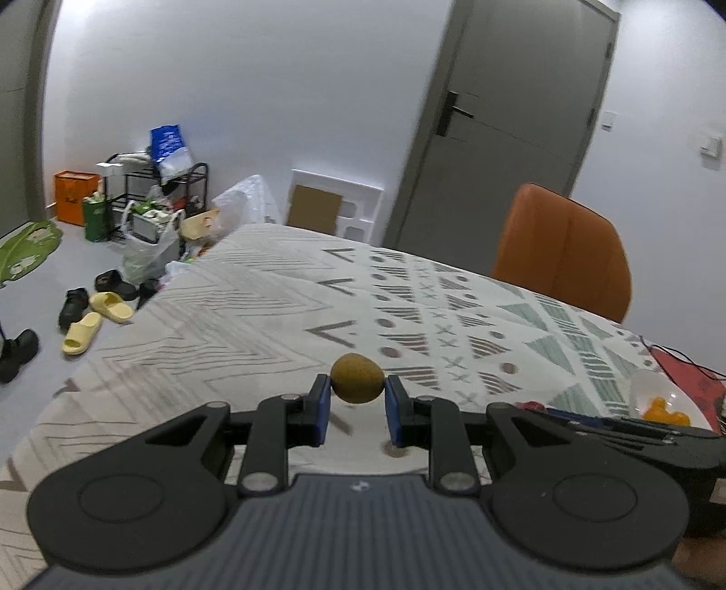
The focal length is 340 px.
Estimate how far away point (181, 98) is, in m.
1.371
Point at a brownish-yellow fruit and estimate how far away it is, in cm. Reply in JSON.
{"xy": [356, 378], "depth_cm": 13.5}
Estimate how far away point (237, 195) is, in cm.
142.8
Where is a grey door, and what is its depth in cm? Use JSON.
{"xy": [508, 114], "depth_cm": 133.5}
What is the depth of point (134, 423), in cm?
16.8
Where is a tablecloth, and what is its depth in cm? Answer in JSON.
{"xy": [254, 318], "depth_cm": 28.7}
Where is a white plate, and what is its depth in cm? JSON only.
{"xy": [645, 386], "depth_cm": 29.2}
